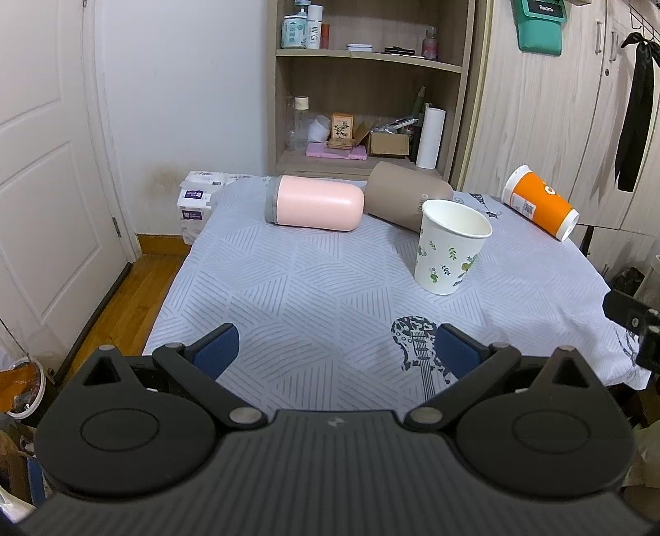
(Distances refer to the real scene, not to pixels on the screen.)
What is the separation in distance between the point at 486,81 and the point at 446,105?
0.171 m

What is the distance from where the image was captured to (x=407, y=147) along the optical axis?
2.802ft

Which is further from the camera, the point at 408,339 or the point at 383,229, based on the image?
the point at 383,229

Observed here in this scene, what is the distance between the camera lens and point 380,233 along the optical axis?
15.11 inches

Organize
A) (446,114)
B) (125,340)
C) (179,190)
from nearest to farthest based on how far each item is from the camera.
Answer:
1. (446,114)
2. (125,340)
3. (179,190)

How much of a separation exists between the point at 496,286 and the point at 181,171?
1.253 m

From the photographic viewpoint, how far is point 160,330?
0.795 ft

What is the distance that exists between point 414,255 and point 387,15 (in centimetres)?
85.0

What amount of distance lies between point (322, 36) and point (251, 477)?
2.816ft

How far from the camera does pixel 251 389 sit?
207 mm

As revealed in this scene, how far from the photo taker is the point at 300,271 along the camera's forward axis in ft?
1.039

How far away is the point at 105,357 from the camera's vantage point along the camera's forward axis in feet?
0.242

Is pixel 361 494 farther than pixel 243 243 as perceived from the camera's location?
No

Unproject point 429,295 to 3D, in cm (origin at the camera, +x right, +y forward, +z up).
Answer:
(9.8, 30.3, -4.0)

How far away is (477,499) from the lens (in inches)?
1.38

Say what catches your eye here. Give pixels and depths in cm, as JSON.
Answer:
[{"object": "brown cup", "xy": [402, 194], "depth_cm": 37.2}]

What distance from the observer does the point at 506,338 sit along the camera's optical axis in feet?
0.849

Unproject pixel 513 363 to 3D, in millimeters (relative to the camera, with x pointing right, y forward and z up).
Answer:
(54, 78, -33)
